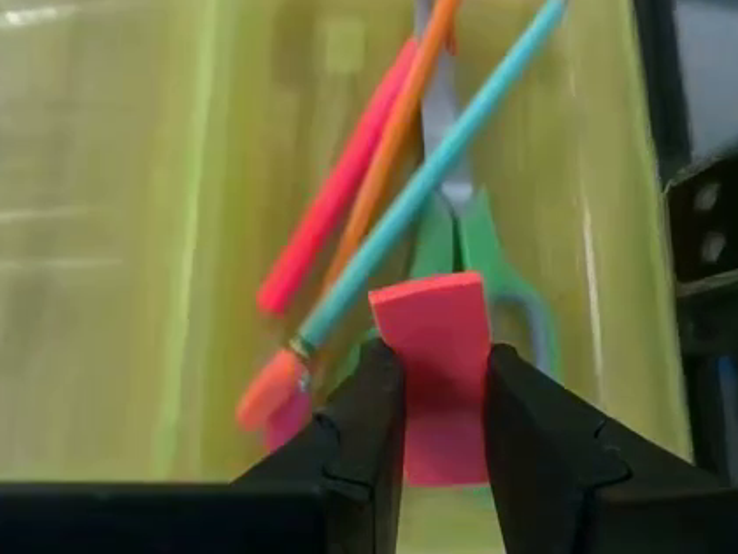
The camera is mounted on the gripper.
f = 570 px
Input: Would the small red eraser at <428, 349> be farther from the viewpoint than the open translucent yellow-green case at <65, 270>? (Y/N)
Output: N.
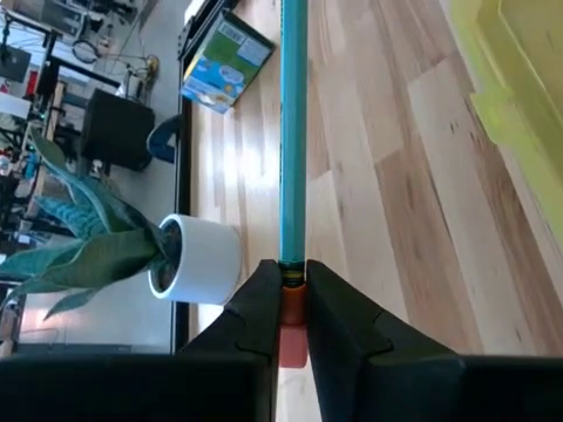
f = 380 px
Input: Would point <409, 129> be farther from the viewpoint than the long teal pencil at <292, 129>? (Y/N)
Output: Y.
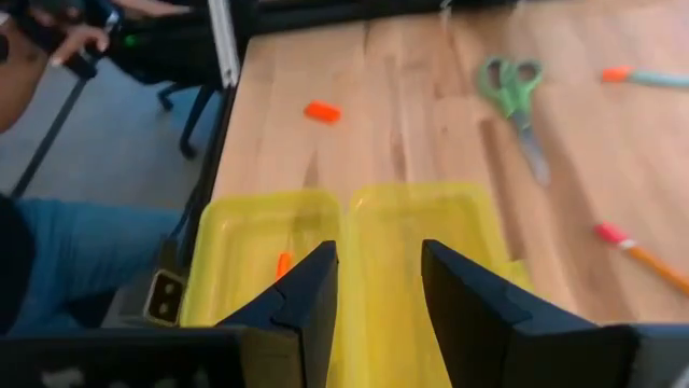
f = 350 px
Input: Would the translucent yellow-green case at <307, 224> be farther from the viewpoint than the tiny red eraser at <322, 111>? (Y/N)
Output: N.
